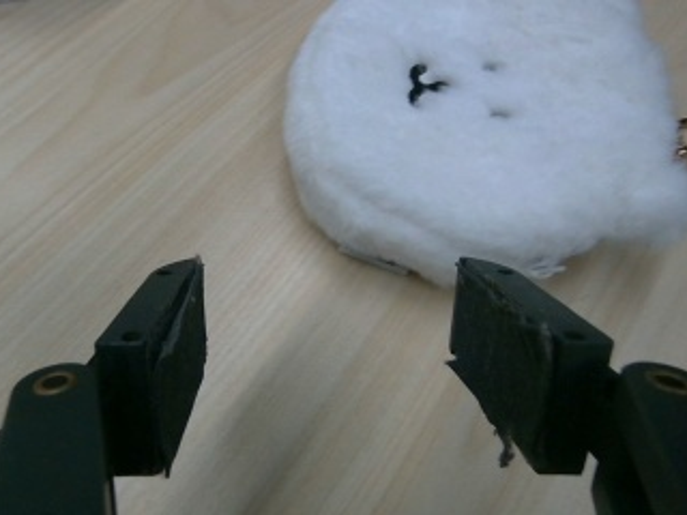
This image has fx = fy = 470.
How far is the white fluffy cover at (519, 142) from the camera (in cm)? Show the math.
Real size ≈ 12.4 cm
Edge pixels: (286, 142), (675, 142)
Apparent size = 675 − 286 = 389 px
Depth = focal length × real size ÷ apparent size = 470 × 12.4 ÷ 389 = 15.0 cm
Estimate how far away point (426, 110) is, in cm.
15.1
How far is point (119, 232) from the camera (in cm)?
16.1
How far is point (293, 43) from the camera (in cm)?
21.7
